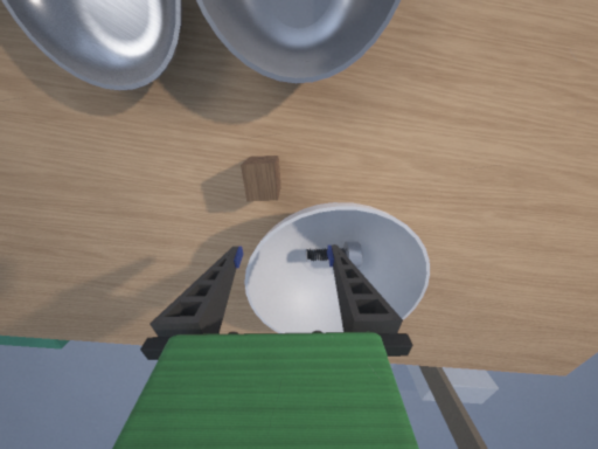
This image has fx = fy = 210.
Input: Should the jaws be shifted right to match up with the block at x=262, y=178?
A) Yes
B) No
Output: B) No
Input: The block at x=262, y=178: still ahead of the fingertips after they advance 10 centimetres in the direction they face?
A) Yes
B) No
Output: B) No
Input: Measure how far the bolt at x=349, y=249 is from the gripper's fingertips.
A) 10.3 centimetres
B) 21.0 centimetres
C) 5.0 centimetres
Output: A) 10.3 centimetres
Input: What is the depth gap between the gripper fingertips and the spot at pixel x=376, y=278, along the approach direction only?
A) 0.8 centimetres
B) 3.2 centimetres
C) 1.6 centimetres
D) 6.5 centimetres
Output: D) 6.5 centimetres
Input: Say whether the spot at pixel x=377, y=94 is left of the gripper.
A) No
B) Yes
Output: A) No
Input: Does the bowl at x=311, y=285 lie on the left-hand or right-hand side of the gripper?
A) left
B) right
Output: B) right
